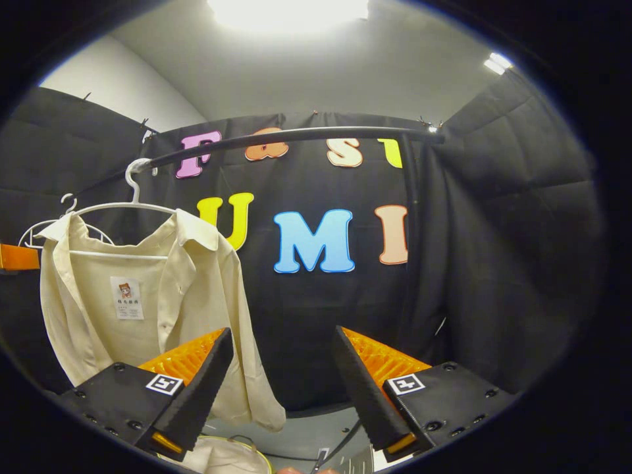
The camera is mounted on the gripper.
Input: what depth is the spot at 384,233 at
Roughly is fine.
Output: 0.97 meters
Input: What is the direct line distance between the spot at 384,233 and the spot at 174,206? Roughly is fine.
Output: 1.10 meters
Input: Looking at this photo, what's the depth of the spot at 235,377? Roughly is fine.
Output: 0.31 meters
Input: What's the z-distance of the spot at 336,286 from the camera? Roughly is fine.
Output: 0.95 meters
